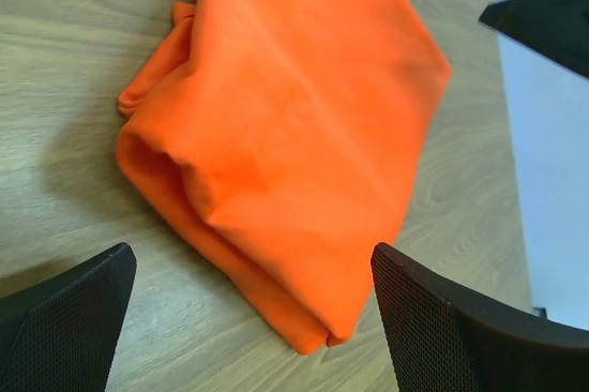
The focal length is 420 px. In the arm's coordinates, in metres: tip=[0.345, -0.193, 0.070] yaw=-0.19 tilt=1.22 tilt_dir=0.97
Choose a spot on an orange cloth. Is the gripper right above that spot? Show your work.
Orange cloth: at (281, 109)
Going straight down, the gripper lands at: (162, 256)
Error right in the image: about 0.041 m
Error up in the image: about 0.071 m
Image right, in the arm's axes = (cos(yaw), sin(yaw)) = (cos(-0.19), sin(-0.19)) = (0.982, -0.189)
Image up, in the arm's axes = (-sin(yaw), cos(yaw)) = (0.189, 0.982)
Move = error right * image right + error up * image up = 0.041 * (0.982, -0.189) + 0.071 * (0.189, 0.982) = (0.054, 0.062) m
New position = tip + move = (0.345, -0.193) + (0.054, 0.062) = (0.399, -0.131) m
Length of the move = sqrt(0.054^2 + 0.062^2) = 0.082 m
Lined up (within 0.02 m)? 0.082 >= 0.02, so no
